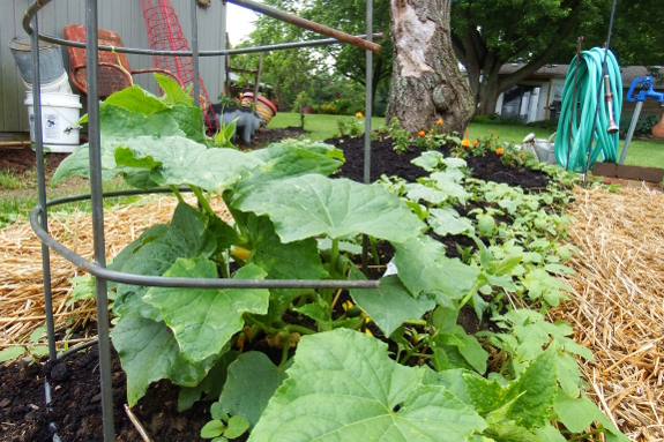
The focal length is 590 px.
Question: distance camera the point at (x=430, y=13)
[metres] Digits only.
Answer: 2.85

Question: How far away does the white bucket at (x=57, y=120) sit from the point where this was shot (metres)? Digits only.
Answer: 3.22

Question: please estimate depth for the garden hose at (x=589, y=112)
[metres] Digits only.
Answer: 3.02

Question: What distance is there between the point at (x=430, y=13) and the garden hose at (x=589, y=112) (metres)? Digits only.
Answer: 0.97

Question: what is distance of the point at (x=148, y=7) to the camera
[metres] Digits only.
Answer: 4.16

